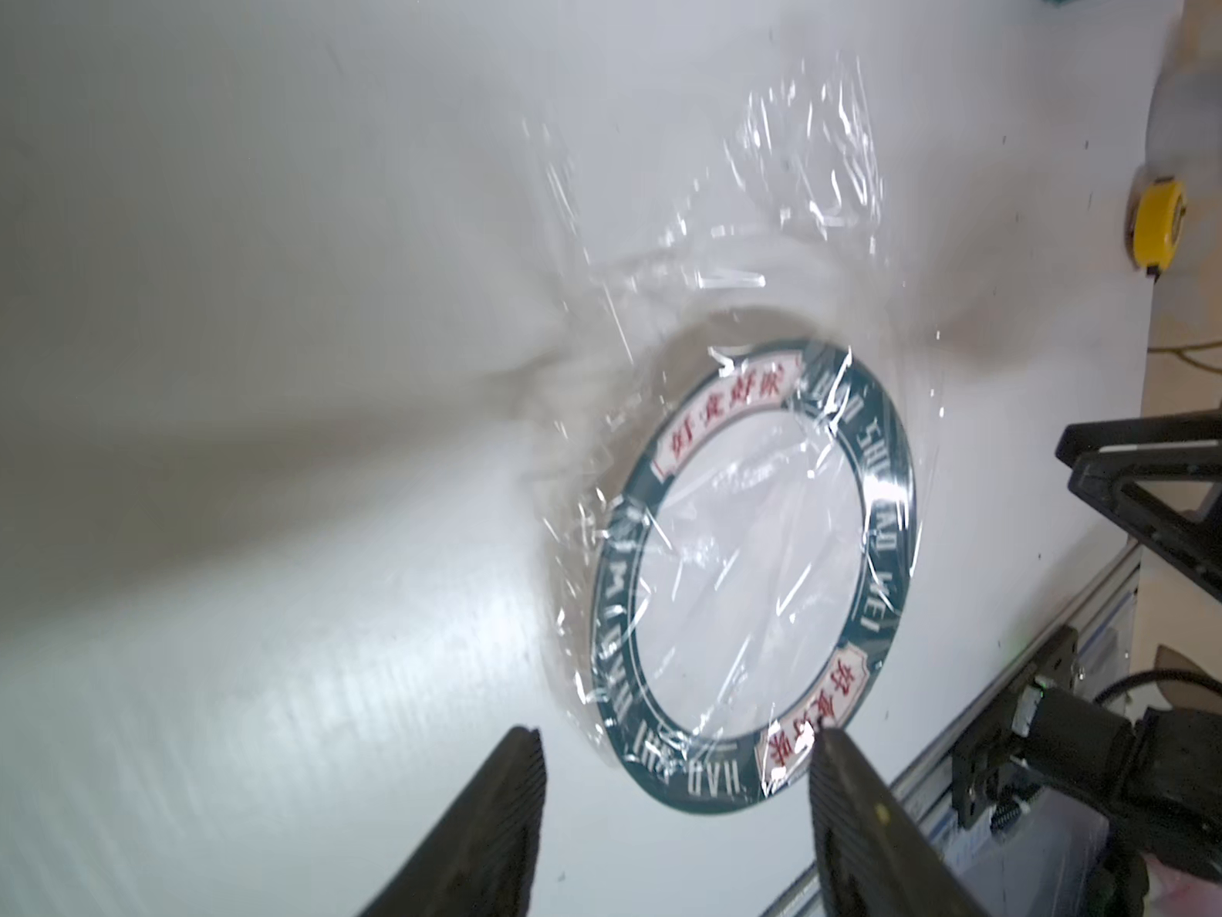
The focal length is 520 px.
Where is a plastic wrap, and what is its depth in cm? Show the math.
Pixel: (735, 506)
Endpoints: (729, 131), (753, 802)
Size in pixels = √((753 - 729)² + (802 - 131)²) = 671 px
Physical size ≈ 26.3 cm
Distance = focal length · physical size / size in pixels = 520 · 26.3 / 671 = 20.4 cm
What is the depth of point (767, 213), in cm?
19.5
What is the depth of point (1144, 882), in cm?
61.5
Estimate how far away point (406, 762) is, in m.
0.151
